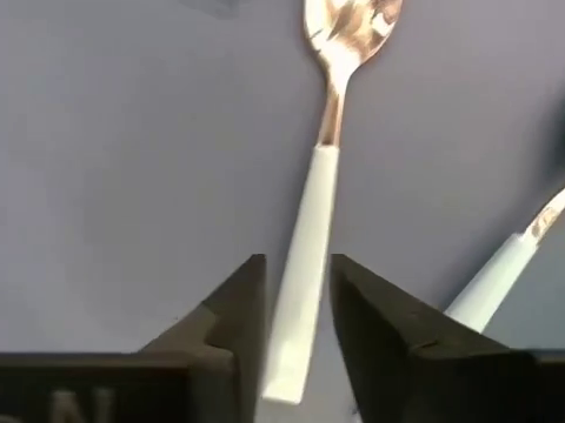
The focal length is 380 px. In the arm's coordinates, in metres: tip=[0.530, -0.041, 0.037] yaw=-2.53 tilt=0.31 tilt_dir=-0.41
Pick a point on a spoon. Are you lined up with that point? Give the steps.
Spoon: pixel (310, 217)
Going straight down, the gripper lands at: (310, 256)
Error right in the image ≈ 0.000 m
Error up in the image ≈ 0.014 m
Image right, in the arm's axes = (cos(yaw), sin(yaw)) = (cos(-2.53), sin(-2.53)) = (-0.819, -0.574)
Image up, in the arm's axes = (-sin(yaw), cos(yaw)) = (0.574, -0.819)
Move = error right * image right + error up * image up = 0.000 * (-0.819, -0.574) + 0.014 * (0.574, -0.819) = (0.008, -0.011) m
Goal = tip + move = (0.530, -0.041) + (0.008, -0.011) = (0.538, -0.052) m
Length of the move = sqrt(0.008^2 + (-0.011)^2) = 0.014 m
Lined up (within 0.02 m)? 0.014 < 0.02, so yes
